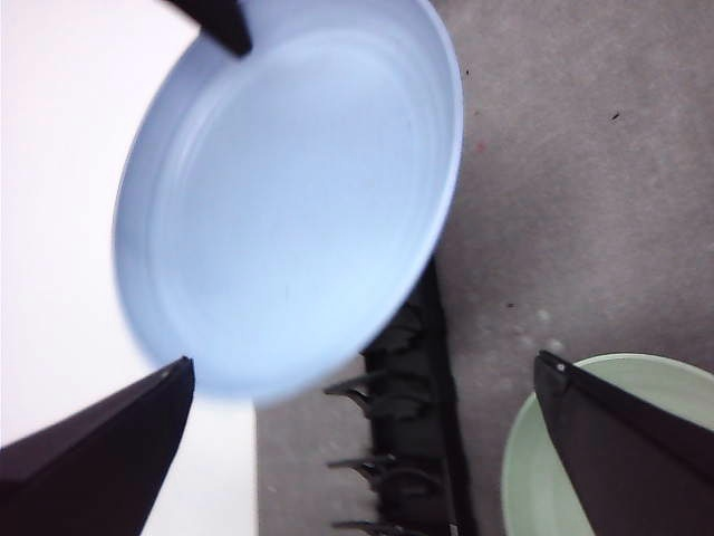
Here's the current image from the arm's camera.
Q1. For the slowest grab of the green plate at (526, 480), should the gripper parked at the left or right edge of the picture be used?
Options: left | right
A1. left

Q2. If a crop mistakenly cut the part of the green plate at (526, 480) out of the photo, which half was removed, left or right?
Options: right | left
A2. right

